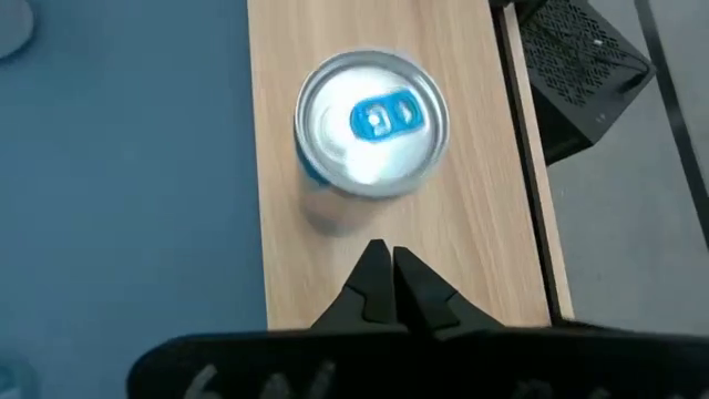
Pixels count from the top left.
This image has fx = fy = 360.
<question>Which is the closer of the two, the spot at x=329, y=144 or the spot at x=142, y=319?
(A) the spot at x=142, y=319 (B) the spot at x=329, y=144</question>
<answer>B</answer>
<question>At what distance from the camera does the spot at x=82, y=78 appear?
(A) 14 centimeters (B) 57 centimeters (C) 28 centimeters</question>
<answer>C</answer>
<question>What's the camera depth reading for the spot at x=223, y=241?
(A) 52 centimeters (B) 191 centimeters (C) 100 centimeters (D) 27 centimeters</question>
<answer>D</answer>
